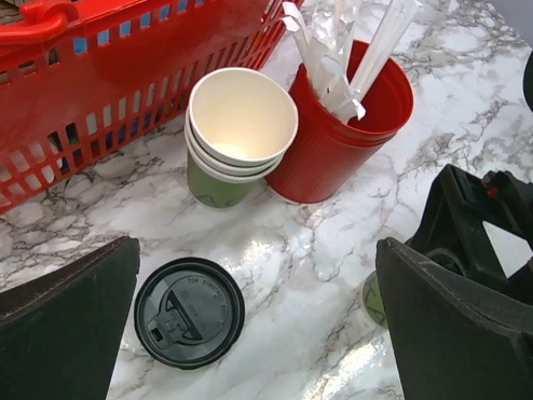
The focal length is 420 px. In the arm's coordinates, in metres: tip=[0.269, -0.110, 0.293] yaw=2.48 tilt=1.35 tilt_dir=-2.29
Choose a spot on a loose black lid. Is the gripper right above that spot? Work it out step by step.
Loose black lid: pixel (189, 312)
Spot straight below the gripper: (188, 340)
Offset right in the picture: about -0.001 m
Offset up in the picture: about 0.024 m
Picture right, in the arm's axes = (cos(yaw), sin(yaw)) = (cos(2.48), sin(2.48)) = (-0.789, 0.614)
Picture up, in the arm's axes = (-sin(yaw), cos(yaw)) = (-0.614, -0.789)
Move = offset right * picture right + offset up * picture up = -0.001 * (-0.789, 0.614) + 0.024 * (-0.614, -0.789) = (-0.014, -0.020) m
Target = tip + move = (0.269, -0.110) + (-0.014, -0.020) = (0.255, -0.130) m
Length of the move = sqrt((-0.014)^2 + (-0.020)^2) = 0.024 m
Lined up (within 0.02 m)? 0.024 >= 0.02, so no
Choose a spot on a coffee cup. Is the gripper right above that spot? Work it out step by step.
Coffee cup: pixel (371, 299)
Spot straight below the gripper: (188, 340)
Offset right in the picture: about 0.185 m
Offset up in the picture: about 0.050 m
Picture right, in the arm's axes = (cos(yaw), sin(yaw)) = (cos(2.48), sin(2.48)) = (-0.789, 0.614)
Picture up, in the arm's axes = (-sin(yaw), cos(yaw)) = (-0.614, -0.789)
Move = offset right * picture right + offset up * picture up = 0.185 * (-0.789, 0.614) + 0.050 * (-0.614, -0.789) = (-0.177, 0.074) m
Target = tip + move = (0.269, -0.110) + (-0.177, 0.074) = (0.092, -0.036) m
Length of the move = sqrt((-0.177)^2 + 0.074^2) = 0.192 m
Lined up (within 0.02 m)? 0.192 >= 0.02, so no
